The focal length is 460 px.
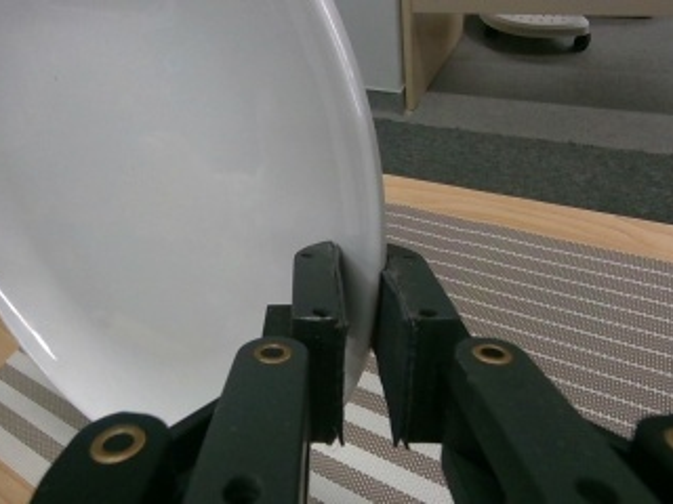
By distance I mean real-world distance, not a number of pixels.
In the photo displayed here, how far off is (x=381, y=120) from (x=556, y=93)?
0.556 meters

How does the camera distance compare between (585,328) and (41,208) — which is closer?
(41,208)

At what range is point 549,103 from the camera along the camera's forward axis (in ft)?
4.766

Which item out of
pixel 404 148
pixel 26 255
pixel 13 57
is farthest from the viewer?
pixel 404 148

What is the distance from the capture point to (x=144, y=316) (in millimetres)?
175

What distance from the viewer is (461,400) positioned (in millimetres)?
68

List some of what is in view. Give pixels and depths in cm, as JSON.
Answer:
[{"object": "plate", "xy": [144, 179], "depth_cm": 15.7}]

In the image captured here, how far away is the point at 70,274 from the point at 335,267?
0.146 m

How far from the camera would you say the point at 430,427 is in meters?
0.079

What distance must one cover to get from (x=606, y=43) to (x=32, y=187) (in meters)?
1.949

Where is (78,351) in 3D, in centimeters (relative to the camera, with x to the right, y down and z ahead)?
(-10.7, 4.2, 18.5)

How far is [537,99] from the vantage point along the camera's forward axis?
4.837ft

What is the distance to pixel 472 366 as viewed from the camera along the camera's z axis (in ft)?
0.221

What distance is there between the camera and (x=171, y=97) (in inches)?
5.20

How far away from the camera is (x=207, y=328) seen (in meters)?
0.160

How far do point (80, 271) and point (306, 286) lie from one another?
141mm

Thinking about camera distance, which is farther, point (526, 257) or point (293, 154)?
point (526, 257)

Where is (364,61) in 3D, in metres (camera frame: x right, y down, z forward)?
(0.091, -0.620, 1.490)
